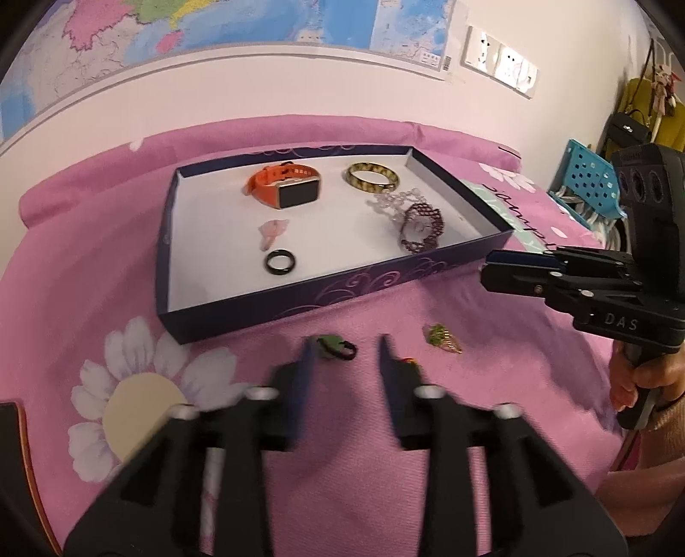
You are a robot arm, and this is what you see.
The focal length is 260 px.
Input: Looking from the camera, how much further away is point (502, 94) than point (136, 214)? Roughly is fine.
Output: 0.19 m
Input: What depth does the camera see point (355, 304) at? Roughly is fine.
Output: 0.17 m
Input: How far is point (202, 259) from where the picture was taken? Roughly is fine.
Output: 0.18 m
